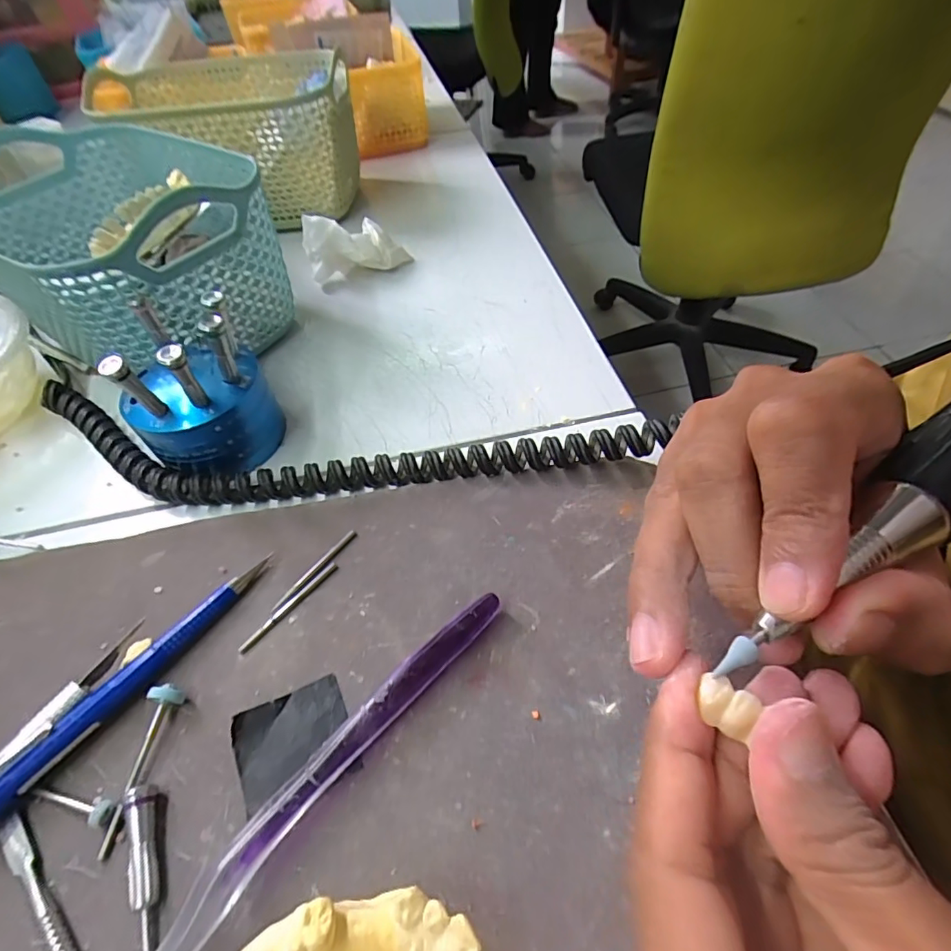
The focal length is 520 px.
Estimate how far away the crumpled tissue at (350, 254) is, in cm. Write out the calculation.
Endpoints: (306, 257), (412, 257)
Real size ≈ 6.7 cm
Size in the image = 412 − 306 = 106 px
Distance = focal length × real size / size in the image = 520 × 6.7 / 106 = 32.9 cm
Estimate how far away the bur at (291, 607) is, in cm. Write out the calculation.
Endpoints: (239, 652), (336, 564)
Real size ≈ 4.9 cm
Size in the image = √((336 − 239)² + (652 − 564)²) = 131 px
Distance = focal length × real size / size in the image = 520 × 4.9 / 131 = 19.5 cm
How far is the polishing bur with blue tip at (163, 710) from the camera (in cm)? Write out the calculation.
Endpoints: (180, 689), (97, 859)
Real size ≈ 5.8 cm
Size in the image = √((180 − 97)² + (859 − 689)²) = 189 px
Distance = focal length × real size / size in the image = 520 × 5.8 / 189 = 16.0 cm
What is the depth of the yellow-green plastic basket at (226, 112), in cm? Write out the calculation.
Endpoints: (81, 110), (350, 93)
Real size ≈ 19.9 cm
Size in the image = √((350 − 81)² + (110 − 93)²) = 270 px
Distance = focal length × real size / size in the image = 520 × 19.9 / 270 = 38.3 cm
